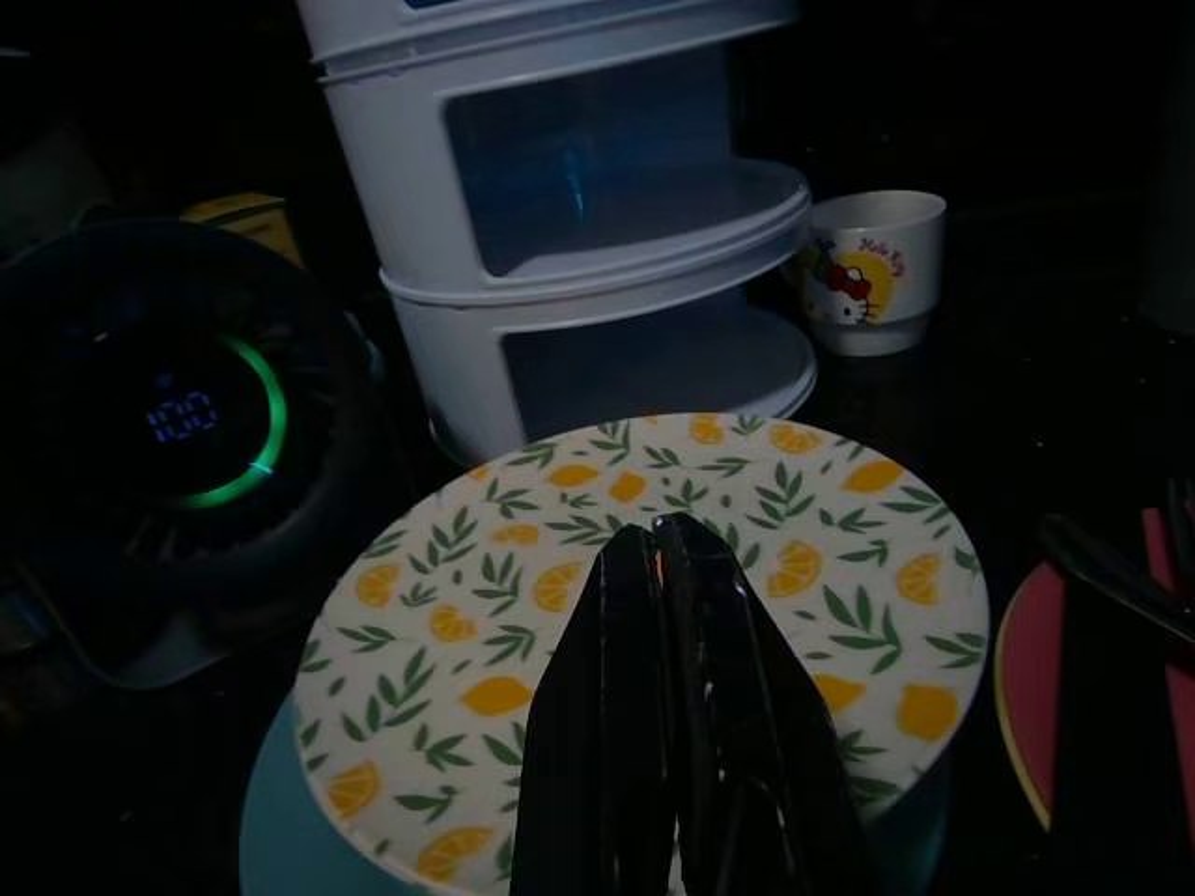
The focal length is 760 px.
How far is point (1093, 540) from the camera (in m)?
0.253
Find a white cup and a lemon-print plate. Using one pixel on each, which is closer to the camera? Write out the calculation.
White cup: at (869, 260), depth: about 43.1 cm
Lemon-print plate: at (437, 633), depth: about 23.0 cm
Comparison: 23.0 < 43.1
Closer: lemon-print plate
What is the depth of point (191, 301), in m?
0.289
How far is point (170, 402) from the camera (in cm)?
29.2
